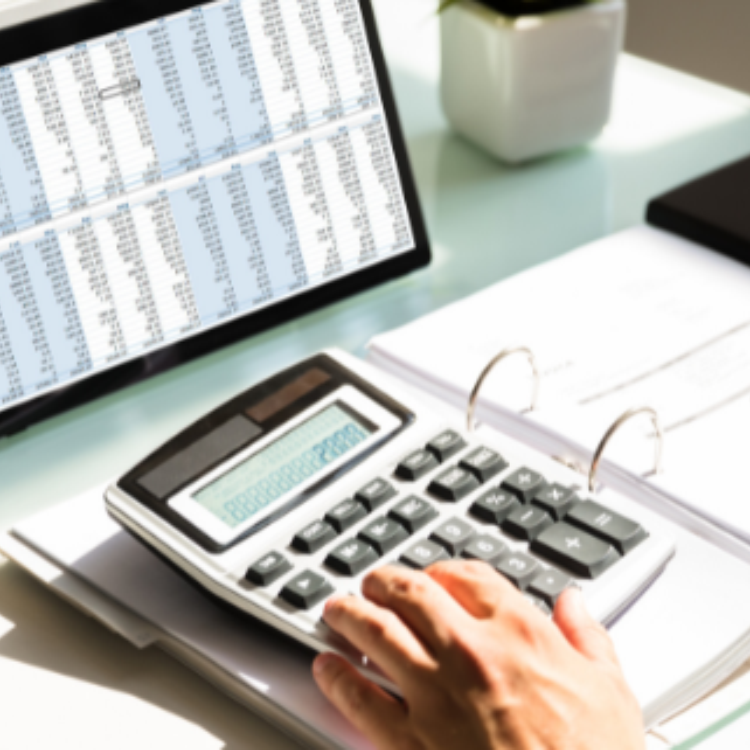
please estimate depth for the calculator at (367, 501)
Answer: 82.1 centimetres, roughly.
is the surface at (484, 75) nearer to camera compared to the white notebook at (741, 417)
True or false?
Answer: False.
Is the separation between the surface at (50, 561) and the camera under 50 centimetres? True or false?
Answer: False.
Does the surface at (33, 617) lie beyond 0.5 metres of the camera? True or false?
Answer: True.
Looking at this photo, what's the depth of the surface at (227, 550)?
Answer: 80.1 centimetres from the camera.
